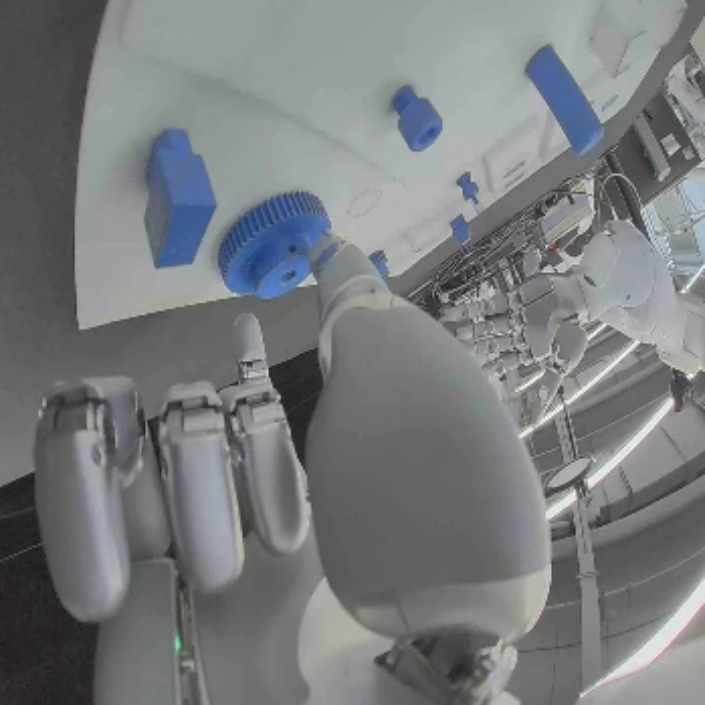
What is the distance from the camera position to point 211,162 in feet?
0.243

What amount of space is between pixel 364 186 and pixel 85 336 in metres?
0.172

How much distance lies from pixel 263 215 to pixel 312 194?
2.8 centimetres

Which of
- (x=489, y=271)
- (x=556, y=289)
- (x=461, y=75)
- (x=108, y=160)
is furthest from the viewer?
(x=489, y=271)

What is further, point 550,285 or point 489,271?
point 489,271

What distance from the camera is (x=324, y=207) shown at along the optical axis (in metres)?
0.138

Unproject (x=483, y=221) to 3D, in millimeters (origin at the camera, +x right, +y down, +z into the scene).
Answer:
(231, -182, 427)

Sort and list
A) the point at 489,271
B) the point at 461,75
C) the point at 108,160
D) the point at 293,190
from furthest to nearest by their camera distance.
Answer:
the point at 489,271 > the point at 293,190 > the point at 461,75 > the point at 108,160

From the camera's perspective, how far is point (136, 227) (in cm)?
7.5

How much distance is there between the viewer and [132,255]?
0.276 ft

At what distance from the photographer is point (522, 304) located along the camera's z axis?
32.9 cm

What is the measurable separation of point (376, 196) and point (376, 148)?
6.5cm

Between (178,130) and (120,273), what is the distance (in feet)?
0.203

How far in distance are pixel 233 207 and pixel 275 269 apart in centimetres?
3.0

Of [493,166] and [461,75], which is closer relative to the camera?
[461,75]

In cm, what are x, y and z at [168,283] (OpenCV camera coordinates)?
(-9.0, -2.8, 11.4)

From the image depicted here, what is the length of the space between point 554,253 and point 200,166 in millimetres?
1168

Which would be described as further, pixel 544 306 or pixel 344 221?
pixel 544 306

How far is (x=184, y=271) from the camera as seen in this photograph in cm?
11.4

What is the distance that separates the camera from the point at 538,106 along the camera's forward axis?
13.9cm

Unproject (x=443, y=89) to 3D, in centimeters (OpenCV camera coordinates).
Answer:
(3.5, -7.6, 8.0)

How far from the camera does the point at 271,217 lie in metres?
0.106

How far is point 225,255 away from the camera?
0.371ft
